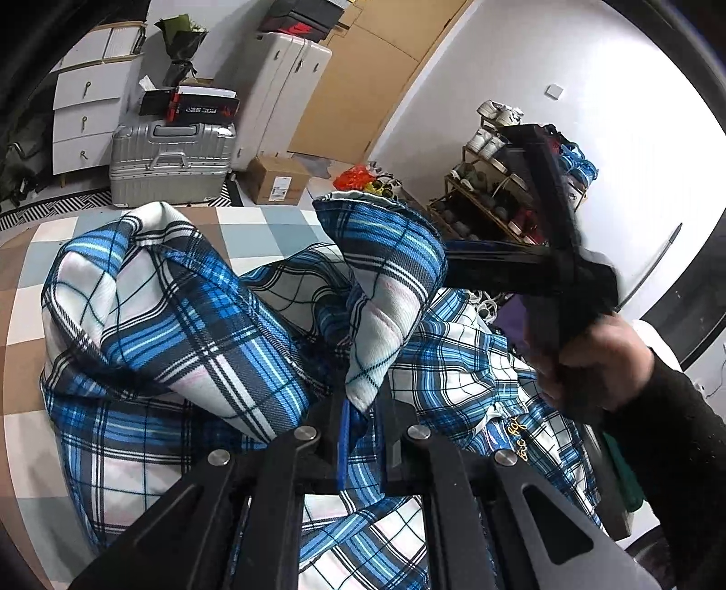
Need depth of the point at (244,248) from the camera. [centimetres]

It's 31.5 cm away.

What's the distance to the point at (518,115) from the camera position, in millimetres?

Roughly 1017 mm from the viewpoint.

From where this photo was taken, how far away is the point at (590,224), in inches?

Roughly 43.9 in.

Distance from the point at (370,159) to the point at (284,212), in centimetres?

About 191.9 cm apart.

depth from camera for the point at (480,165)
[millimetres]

Roughly 1196 mm from the viewpoint.

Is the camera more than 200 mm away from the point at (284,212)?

Yes

